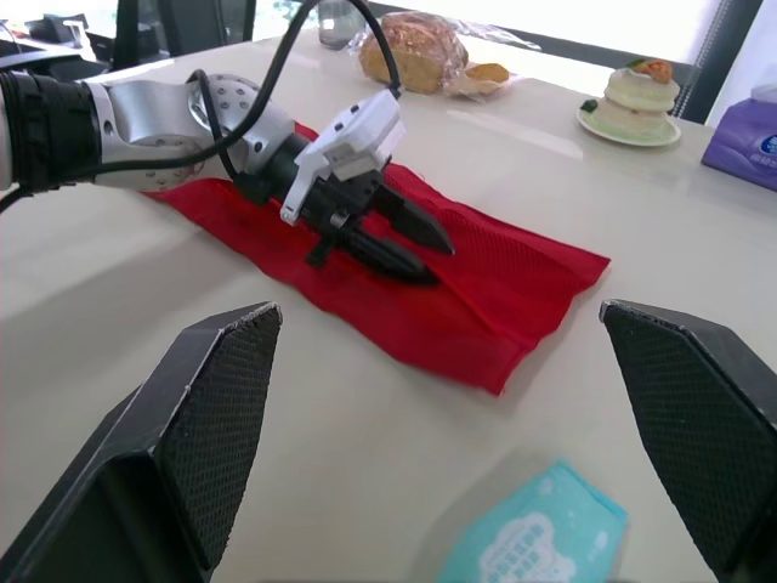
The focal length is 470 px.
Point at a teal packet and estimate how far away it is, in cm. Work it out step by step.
Position in the image: (556, 531)
Edges: (474, 522), (625, 522)
Size in the image = 625 - 474 = 151 px
Real size ≈ 7.0 cm
Depth = focal length · real size / size in the image = 470 · 7.0 / 151 = 21.8 cm
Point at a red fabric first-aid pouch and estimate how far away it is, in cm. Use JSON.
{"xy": [465, 328], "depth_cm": 29.9}
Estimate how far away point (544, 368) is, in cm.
28.6
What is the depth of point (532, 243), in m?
0.372
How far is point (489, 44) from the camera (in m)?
0.836
